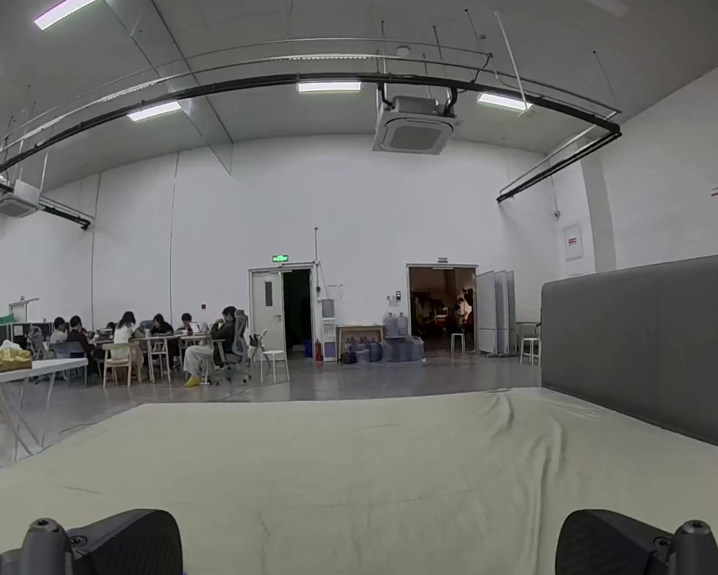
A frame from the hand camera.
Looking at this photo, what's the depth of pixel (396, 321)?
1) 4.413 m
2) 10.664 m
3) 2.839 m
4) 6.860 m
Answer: 4
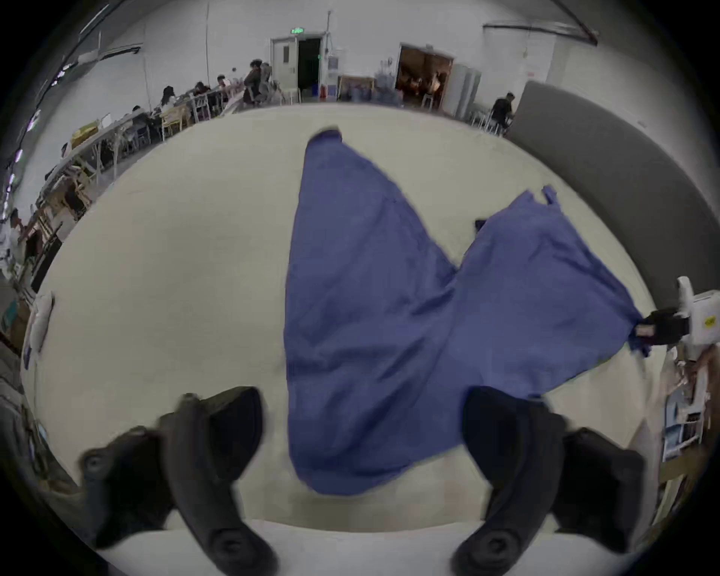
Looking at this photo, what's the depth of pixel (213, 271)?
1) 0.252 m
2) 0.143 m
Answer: 2
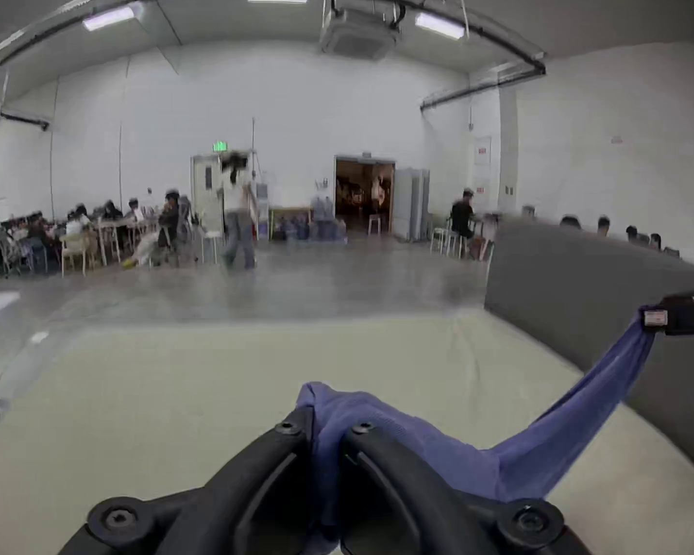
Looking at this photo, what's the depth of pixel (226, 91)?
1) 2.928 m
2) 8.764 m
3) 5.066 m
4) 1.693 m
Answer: 3
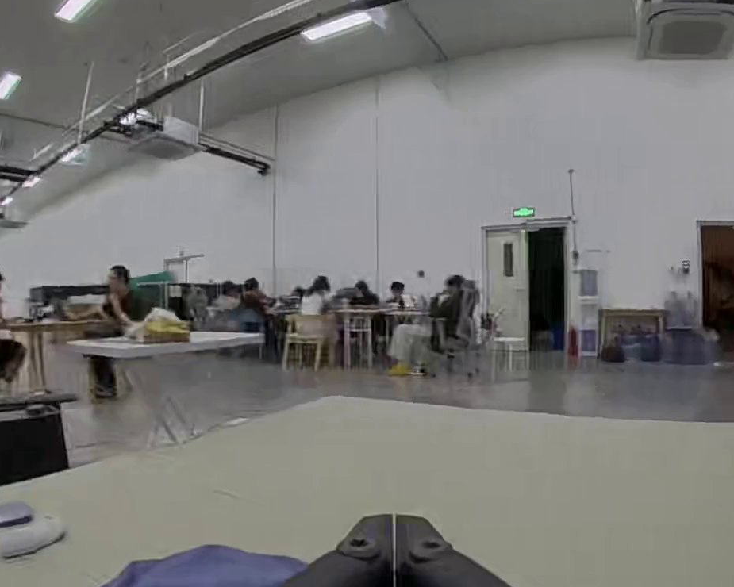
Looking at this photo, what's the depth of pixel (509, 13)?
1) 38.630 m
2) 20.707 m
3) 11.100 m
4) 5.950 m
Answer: 4
